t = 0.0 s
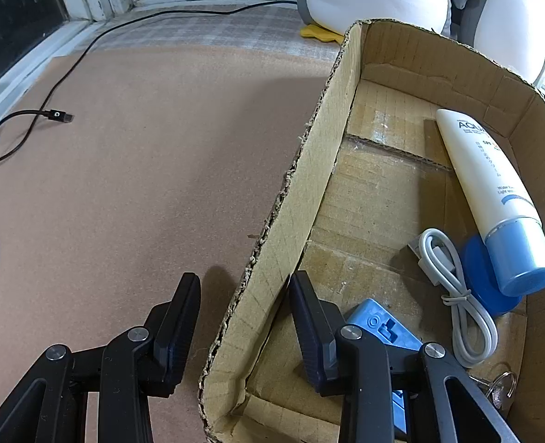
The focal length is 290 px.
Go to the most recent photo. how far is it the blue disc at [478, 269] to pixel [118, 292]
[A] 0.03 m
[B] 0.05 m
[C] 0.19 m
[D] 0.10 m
C
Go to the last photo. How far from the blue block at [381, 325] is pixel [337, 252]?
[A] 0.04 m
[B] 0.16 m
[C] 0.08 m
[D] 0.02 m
A
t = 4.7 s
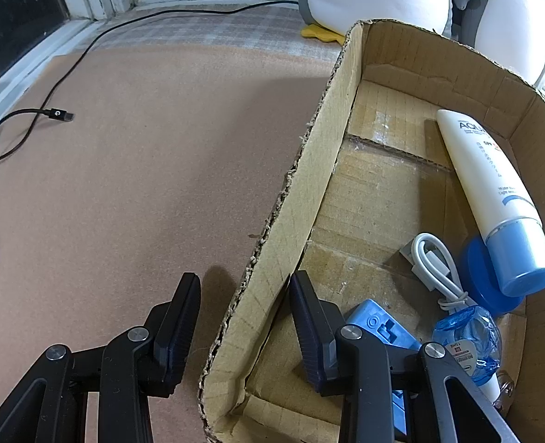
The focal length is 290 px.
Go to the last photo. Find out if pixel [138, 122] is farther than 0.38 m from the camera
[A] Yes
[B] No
B
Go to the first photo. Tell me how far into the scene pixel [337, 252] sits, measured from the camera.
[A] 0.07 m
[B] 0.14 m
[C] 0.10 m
B
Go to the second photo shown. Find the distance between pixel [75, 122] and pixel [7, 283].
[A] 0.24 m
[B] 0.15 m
B
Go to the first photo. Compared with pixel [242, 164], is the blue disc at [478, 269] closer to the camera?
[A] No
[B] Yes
B
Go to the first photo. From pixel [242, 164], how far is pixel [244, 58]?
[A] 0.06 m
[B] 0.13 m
B
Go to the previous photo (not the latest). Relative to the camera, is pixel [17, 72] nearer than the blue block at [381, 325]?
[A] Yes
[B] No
B
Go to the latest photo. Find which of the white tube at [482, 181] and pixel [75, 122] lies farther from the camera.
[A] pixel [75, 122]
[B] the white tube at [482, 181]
A
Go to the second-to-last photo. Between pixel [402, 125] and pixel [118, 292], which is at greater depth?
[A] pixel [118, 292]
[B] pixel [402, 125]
B
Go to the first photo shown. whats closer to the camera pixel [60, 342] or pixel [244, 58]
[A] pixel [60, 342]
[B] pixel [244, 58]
A
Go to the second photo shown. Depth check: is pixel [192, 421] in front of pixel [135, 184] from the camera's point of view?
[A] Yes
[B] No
A
